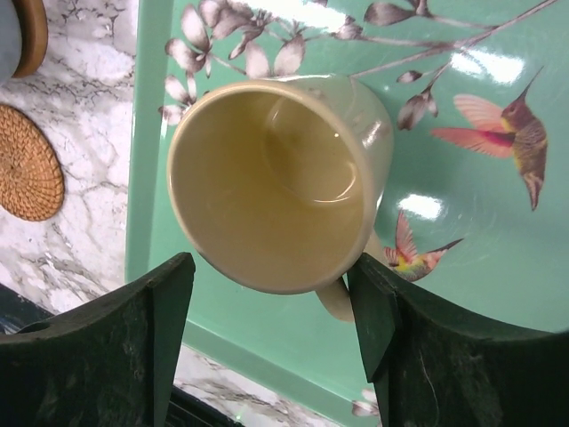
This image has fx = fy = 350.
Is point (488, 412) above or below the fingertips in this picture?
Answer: below
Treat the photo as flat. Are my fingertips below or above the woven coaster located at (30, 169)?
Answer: below
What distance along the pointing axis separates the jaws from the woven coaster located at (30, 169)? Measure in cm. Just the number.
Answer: 14.7
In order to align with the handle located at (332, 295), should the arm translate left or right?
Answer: right
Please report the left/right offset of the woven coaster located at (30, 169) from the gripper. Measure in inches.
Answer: 8.5 to the left
